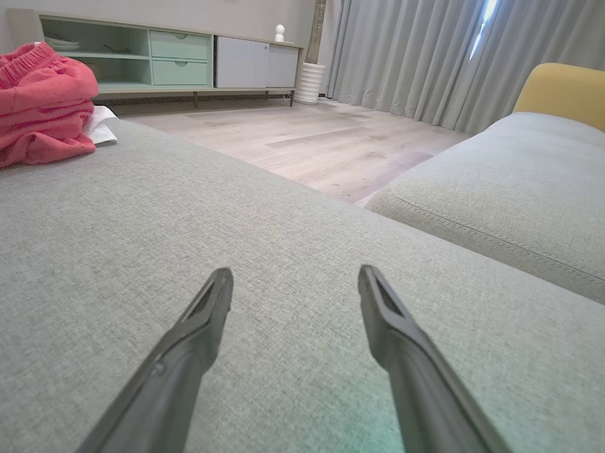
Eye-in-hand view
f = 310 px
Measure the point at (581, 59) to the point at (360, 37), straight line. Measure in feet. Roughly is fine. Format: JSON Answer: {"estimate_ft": 6}
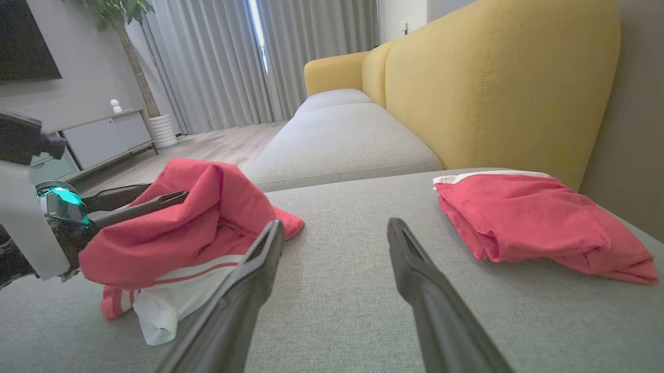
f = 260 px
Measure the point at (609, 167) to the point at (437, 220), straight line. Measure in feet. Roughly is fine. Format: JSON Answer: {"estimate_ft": 2}
